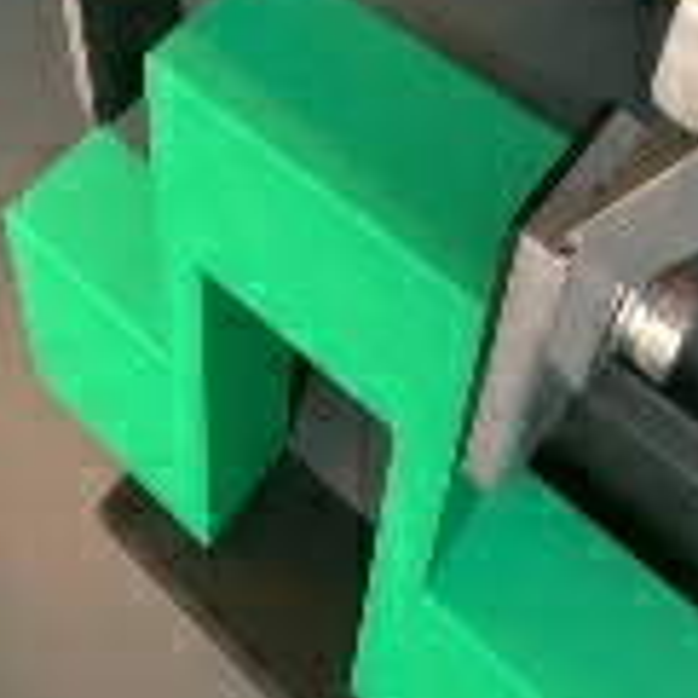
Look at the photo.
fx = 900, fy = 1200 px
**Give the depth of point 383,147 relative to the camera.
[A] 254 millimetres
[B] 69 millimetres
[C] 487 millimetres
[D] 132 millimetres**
[D] 132 millimetres

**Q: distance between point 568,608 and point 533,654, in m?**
0.010 metres

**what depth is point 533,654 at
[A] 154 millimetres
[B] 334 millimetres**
[A] 154 millimetres

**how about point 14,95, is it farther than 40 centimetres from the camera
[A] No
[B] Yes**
[A] No

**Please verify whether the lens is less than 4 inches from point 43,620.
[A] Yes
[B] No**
[B] No

